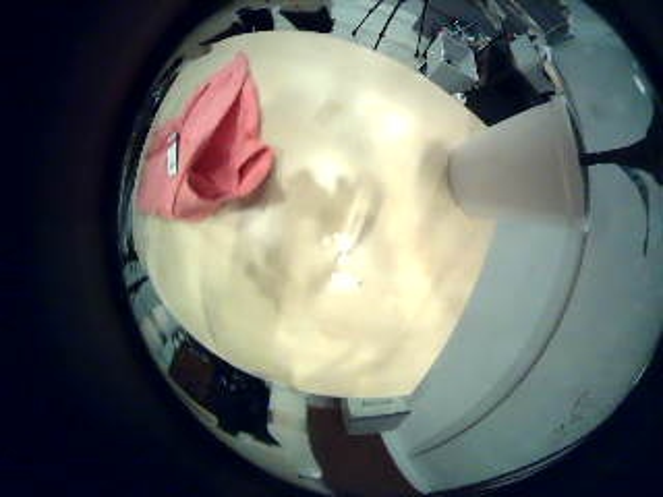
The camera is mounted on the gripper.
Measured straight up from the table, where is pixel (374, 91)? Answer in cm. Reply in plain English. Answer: Its height is 0.0cm.
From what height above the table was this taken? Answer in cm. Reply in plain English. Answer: It's 23.6cm up.
